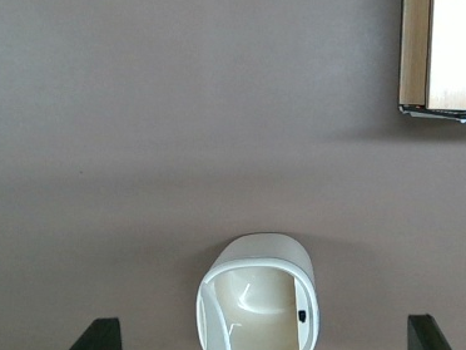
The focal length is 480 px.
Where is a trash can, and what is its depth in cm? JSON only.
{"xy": [257, 296], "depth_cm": 65.3}
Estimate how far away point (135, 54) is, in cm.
63.7
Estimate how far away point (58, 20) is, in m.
0.634
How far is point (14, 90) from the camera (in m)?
0.643
